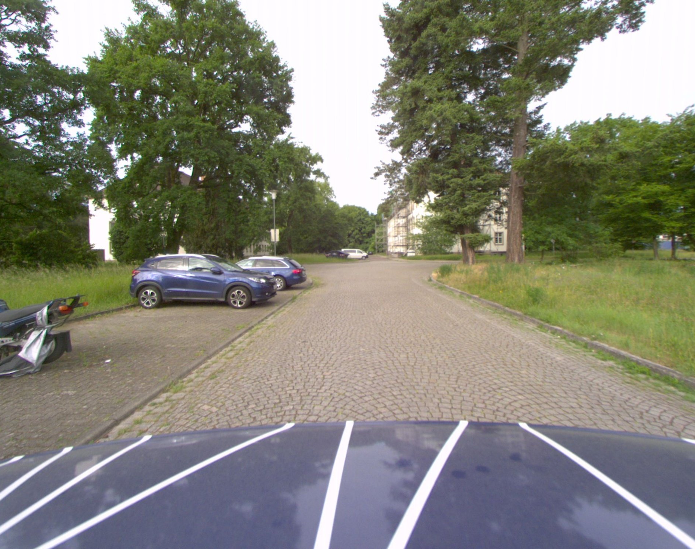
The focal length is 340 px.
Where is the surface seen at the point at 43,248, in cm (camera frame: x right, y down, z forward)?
(-2316, -203, 2592)

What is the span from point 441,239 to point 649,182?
24080 mm

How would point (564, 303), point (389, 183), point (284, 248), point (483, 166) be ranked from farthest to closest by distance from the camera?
point (284, 248) > point (389, 183) > point (483, 166) > point (564, 303)

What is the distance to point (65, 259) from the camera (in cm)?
2687

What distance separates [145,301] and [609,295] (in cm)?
1271

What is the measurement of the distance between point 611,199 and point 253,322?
1146 inches

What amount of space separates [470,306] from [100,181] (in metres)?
24.4

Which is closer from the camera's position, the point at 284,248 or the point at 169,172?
the point at 169,172

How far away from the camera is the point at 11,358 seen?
4.68m

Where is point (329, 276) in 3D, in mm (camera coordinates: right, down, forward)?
(-1175, 52, 22823)

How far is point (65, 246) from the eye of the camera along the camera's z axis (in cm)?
2706

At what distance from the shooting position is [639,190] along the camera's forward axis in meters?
24.8

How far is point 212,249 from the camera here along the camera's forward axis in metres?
48.5

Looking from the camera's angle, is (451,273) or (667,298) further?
(451,273)

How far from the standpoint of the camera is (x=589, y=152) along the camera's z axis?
48.2 ft

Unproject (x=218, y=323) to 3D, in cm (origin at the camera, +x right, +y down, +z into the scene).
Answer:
(-315, 120, 843)

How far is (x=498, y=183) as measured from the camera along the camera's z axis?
2107cm

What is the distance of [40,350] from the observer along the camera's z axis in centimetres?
467

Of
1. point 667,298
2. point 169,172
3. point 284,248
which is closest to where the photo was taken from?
point 667,298

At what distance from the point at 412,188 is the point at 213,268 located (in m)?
17.0

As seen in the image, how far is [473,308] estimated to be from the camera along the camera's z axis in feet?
33.4

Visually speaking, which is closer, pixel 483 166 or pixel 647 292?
pixel 647 292

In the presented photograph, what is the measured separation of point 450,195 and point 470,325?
15659 millimetres
